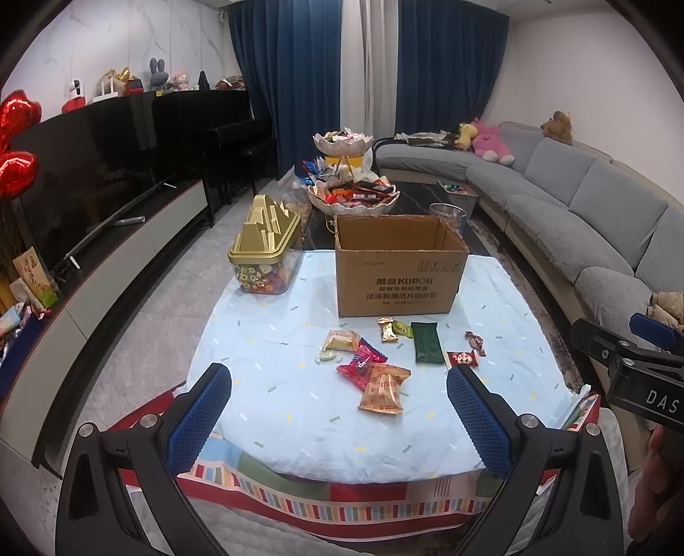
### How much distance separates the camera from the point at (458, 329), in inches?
18.8 in

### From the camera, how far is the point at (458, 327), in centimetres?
48.1 cm

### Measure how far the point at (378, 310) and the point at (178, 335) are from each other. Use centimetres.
94.9 cm

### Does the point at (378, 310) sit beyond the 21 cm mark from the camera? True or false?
True

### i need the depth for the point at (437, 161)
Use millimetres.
1823 mm

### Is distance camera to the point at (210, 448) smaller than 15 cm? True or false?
False

